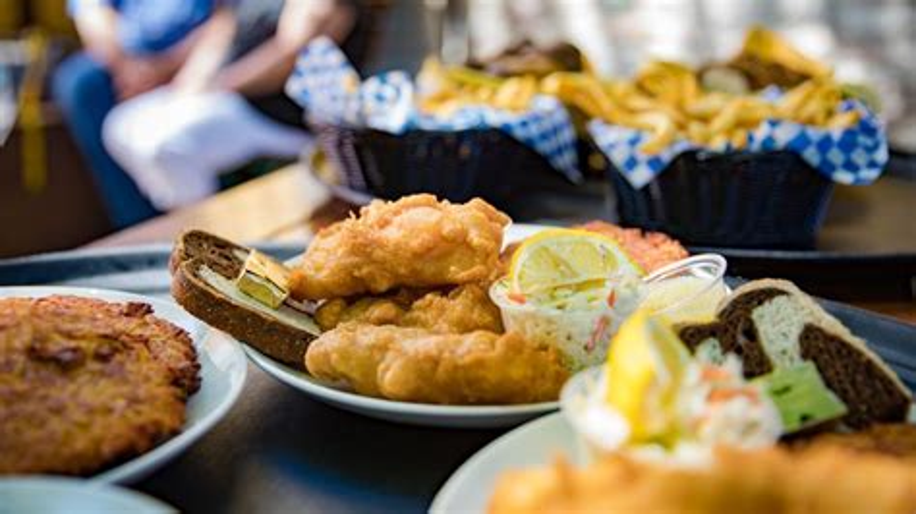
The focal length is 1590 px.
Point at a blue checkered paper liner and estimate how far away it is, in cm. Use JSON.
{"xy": [770, 134], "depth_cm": 126.8}
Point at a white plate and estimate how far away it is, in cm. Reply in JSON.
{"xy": [406, 406], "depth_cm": 90.2}
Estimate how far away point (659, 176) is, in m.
1.292
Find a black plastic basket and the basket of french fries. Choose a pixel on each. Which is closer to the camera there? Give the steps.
Black plastic basket: pixel (437, 163), depth: about 140.4 cm
Basket of french fries: pixel (731, 145), depth: about 127.2 cm
Comparison: 127.2 < 140.4
Closer to the camera: basket of french fries
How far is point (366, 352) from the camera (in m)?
0.935
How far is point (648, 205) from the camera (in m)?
1.323
